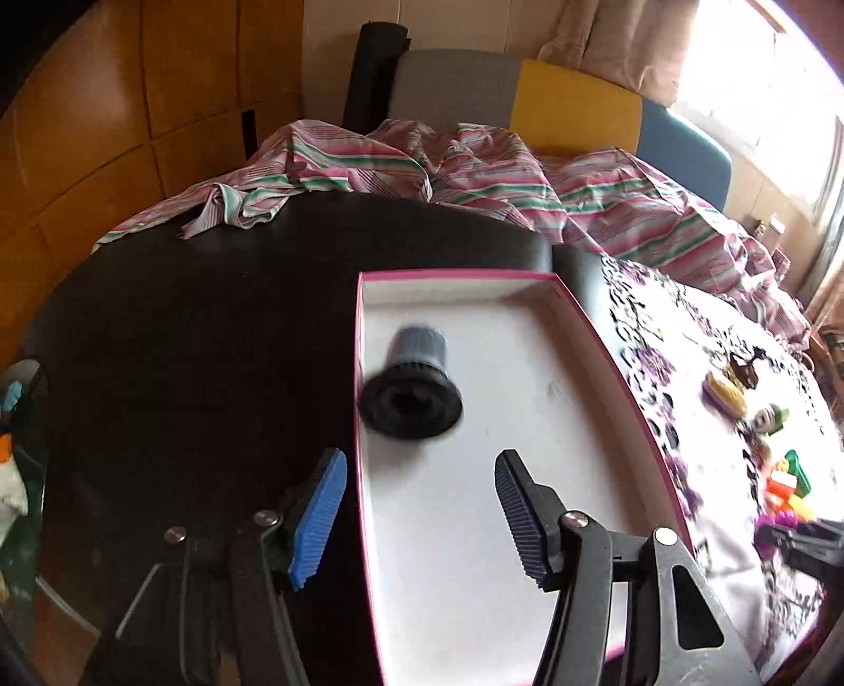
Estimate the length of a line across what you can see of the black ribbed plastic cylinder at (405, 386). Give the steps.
Actual size ≈ 5.2 cm
Edges: (358, 400), (447, 374)
Apparent size = √((447 − 358)² + (400 − 374)²) = 93 px
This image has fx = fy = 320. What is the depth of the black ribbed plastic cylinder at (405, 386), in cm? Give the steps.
Depth = focal length × actual size / apparent size = 320 × 5.2 / 93 = 17.9 cm
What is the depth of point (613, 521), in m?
0.167
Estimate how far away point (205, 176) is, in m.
0.726
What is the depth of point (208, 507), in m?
0.162
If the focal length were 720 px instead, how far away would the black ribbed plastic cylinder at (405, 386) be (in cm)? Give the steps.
Depth = focal length × actual size / apparent size = 720 × 5.2 / 93 = 40.3 cm
